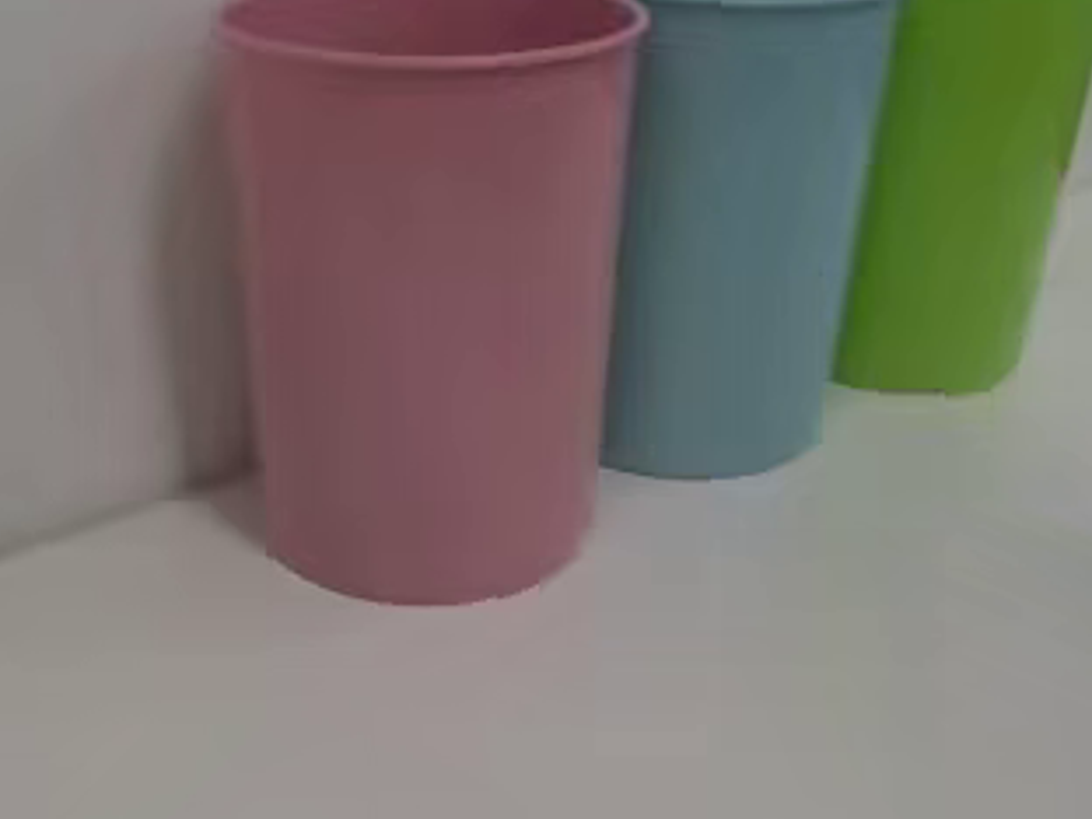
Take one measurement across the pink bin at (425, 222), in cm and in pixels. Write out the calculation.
Real size ≈ 14.1 cm
Edge pixels: (250, 288), (610, 288)
Size in pixels = 610 - 250 = 360 px
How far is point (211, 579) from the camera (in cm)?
59.1
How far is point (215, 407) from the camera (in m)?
0.638
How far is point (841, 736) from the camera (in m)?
0.505
